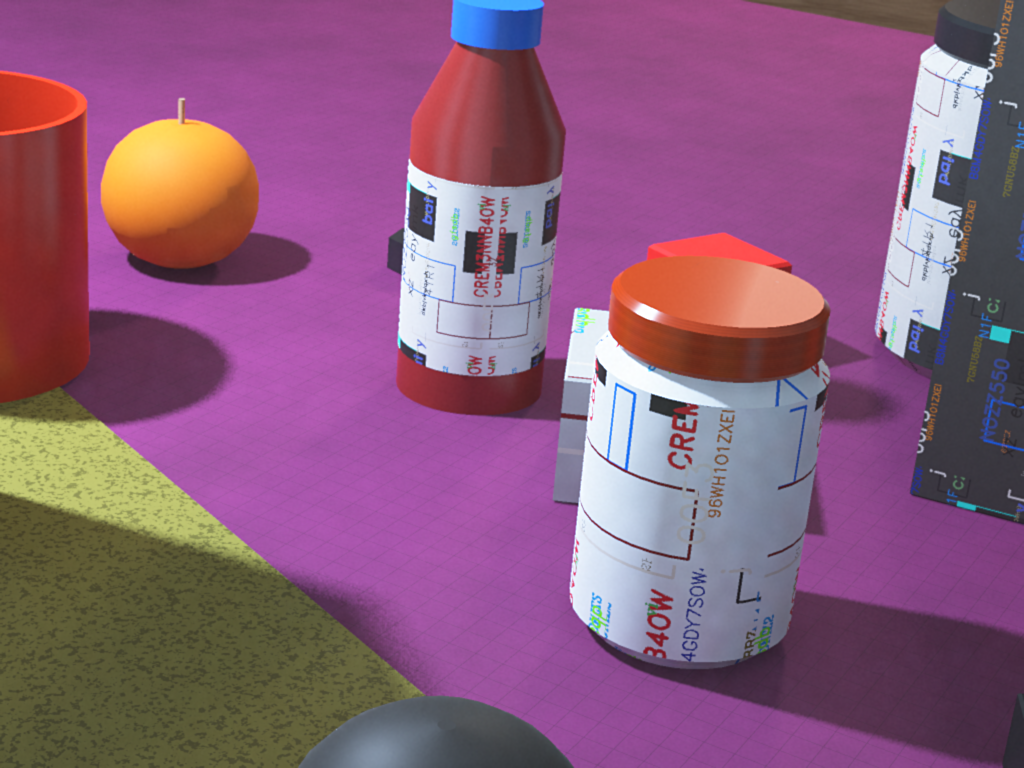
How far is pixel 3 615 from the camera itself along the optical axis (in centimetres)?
49.1

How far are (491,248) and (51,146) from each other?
0.147 meters

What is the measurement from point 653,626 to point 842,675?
0.185 ft

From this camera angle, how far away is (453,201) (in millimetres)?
612

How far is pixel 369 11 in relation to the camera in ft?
4.069

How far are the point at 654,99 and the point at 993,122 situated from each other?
20.98 inches

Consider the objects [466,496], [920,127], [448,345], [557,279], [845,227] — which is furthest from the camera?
[845,227]

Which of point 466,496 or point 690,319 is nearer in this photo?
point 690,319

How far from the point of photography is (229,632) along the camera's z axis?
0.492 m

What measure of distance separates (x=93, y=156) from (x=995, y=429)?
48.0cm

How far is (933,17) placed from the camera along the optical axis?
322.1 centimetres

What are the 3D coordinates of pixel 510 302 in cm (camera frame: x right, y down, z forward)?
(-0.1, -2.8, 62.6)

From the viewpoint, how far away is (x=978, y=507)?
599mm

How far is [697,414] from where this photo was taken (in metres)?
0.462

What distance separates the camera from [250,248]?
78.1cm

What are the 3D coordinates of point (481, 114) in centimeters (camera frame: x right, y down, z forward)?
(-1.0, -8.8, 60.3)

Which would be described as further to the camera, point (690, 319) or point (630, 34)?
point (630, 34)
